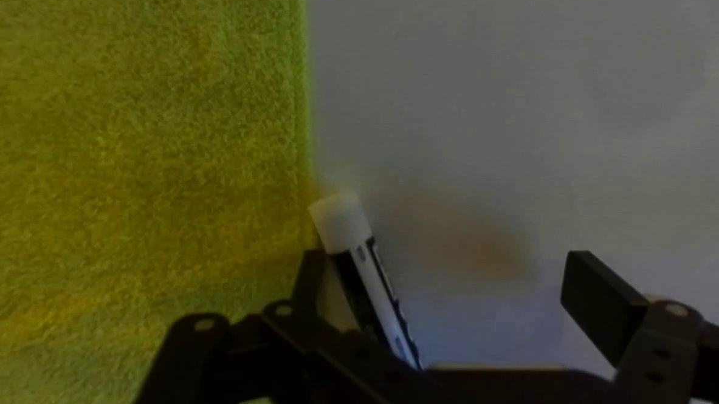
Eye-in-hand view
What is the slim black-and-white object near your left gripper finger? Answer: It looks like a marker pen.
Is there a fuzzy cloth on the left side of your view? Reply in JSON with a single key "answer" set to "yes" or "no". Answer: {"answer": "yes"}
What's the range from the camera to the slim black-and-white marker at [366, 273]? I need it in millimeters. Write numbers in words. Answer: One hundred sixty-one millimetres.
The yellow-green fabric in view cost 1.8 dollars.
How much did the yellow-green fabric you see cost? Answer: 1.8 dollars
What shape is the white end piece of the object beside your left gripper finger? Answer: It is roughly cylindrical.
